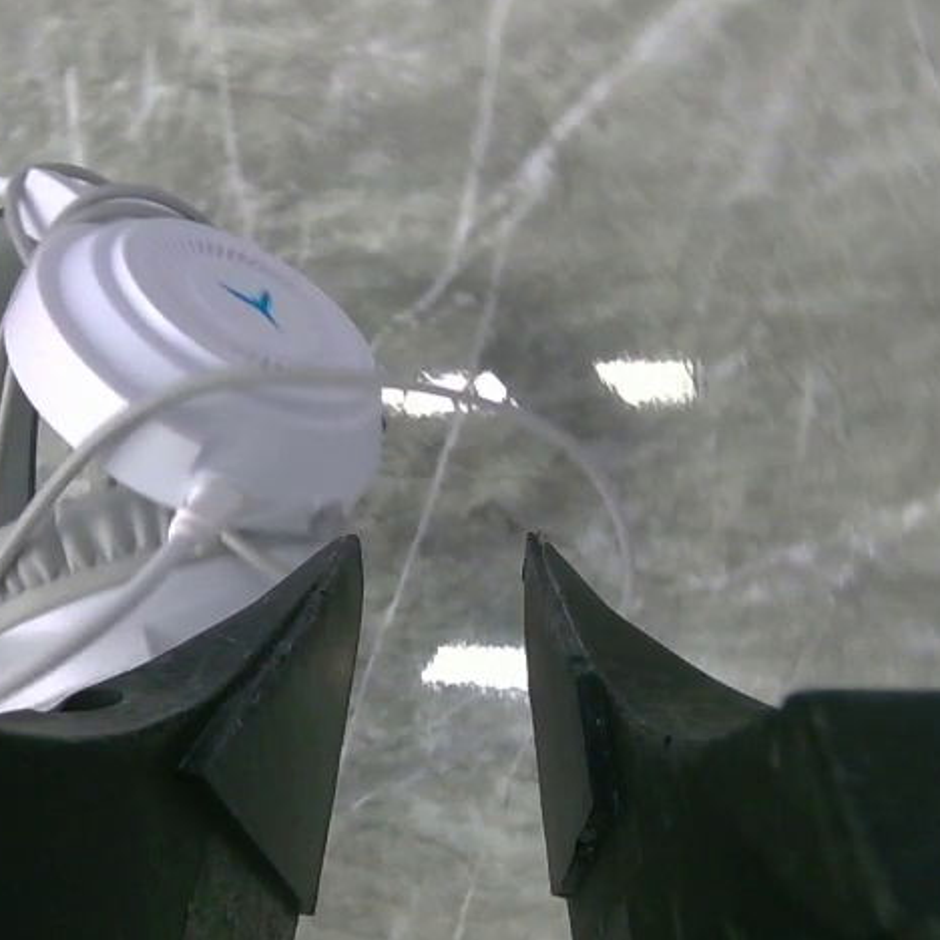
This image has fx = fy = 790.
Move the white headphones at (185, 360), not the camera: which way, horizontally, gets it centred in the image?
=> right
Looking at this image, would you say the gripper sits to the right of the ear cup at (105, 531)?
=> yes
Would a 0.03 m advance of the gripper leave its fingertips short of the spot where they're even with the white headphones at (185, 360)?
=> yes
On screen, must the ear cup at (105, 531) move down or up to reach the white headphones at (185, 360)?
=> up
